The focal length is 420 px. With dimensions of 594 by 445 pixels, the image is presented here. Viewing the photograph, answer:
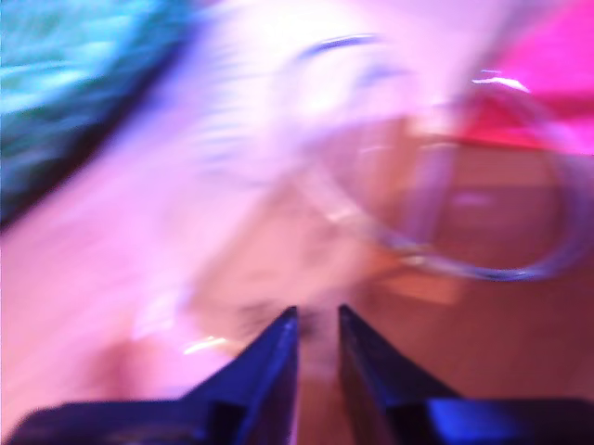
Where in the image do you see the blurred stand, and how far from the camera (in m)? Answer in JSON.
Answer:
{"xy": [548, 251], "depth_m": 0.167}

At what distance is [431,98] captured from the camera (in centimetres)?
21.1

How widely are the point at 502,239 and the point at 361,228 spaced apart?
5.7cm

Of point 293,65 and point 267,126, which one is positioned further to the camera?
point 293,65

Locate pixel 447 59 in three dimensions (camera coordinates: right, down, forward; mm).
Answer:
(77, -90, 226)

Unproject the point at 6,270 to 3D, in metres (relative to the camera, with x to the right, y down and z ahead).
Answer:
(-0.114, 0.016, 0.162)

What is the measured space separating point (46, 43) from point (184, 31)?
66mm

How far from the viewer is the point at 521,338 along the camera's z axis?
0.493 feet

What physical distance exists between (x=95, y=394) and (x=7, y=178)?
0.286 ft

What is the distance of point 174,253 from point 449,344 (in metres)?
0.11

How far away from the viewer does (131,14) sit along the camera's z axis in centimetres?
17.9

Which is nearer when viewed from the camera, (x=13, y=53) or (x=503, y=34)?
(x=13, y=53)

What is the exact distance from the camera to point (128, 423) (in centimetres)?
5.5

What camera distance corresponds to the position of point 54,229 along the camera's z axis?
0.560ft

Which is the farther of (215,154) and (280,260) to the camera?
(215,154)

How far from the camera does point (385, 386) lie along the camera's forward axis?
0.08 m

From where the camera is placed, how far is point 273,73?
0.716 feet

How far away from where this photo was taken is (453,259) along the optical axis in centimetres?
16.6
